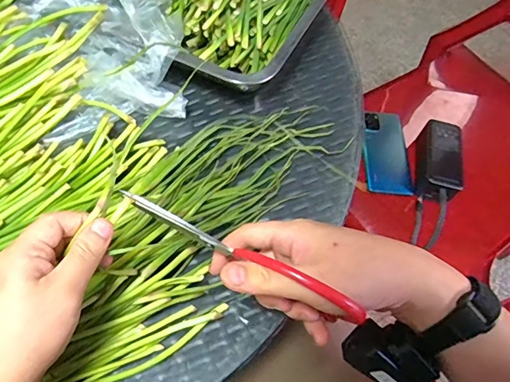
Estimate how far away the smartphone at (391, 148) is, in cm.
71.8
